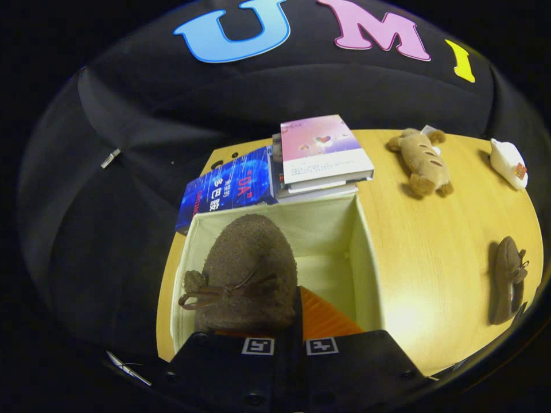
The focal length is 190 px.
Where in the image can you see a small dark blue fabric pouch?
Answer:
not in view
is the wooden desk @ column 436, row 275 further away than 4in from cam
Answer:
yep
What's the depth to pixel column 431, row 112?
Answer:
16in
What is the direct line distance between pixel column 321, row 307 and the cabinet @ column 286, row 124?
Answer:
not in frame
